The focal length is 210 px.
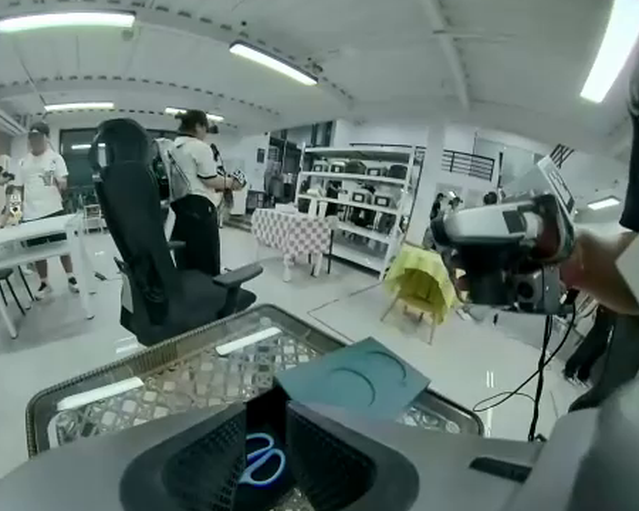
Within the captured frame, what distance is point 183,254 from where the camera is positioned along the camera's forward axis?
1.31m

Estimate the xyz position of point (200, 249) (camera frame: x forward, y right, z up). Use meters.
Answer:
(1.340, -0.810, 0.068)

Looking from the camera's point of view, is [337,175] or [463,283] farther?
[337,175]

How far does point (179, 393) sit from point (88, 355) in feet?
4.37

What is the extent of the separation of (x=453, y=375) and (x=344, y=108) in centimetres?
449.1

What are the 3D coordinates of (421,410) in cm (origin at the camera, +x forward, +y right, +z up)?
(35.2, 21.9, -29.5)

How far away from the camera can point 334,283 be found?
2725 millimetres

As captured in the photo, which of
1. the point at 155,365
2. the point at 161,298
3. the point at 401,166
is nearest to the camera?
the point at 155,365

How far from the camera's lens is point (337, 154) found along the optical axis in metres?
3.73

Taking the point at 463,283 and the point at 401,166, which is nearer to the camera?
the point at 463,283

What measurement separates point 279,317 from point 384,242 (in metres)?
2.84

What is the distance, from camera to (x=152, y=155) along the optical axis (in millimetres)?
472

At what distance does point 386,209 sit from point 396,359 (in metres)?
3.00

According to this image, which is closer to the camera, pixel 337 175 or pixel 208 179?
pixel 208 179

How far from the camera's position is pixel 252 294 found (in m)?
1.05

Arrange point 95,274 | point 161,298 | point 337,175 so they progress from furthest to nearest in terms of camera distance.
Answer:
point 337,175 > point 95,274 > point 161,298

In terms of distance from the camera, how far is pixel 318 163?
12.985 feet

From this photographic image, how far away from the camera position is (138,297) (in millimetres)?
578

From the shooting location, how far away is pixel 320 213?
8.689ft

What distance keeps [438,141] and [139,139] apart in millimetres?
3608

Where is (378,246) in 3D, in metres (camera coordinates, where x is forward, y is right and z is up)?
(4.256, 1.144, 0.192)

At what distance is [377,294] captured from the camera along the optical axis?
262.8 cm

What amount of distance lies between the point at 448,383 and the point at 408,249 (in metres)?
1.09
